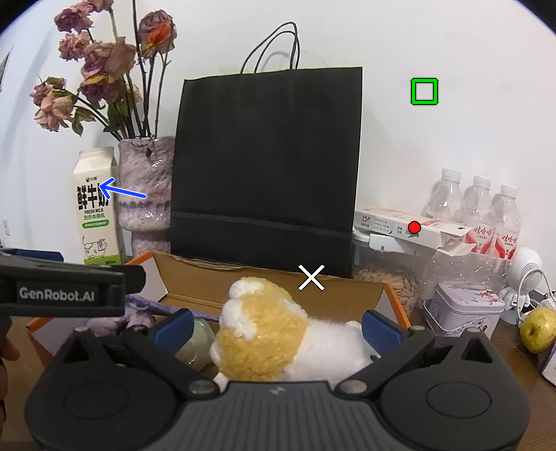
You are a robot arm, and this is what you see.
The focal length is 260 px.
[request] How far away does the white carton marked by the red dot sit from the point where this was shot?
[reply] Looks like 10.3 inches.
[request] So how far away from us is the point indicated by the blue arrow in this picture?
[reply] About 13.3 inches from the camera.
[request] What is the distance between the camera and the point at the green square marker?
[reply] 12.2 inches or so.
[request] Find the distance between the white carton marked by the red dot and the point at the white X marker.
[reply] It comes to 5.4 inches.
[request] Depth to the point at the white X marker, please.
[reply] The camera is 12.2 inches from the point at the white X marker.
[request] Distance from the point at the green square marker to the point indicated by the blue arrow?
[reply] The distance is about 21.5 inches.
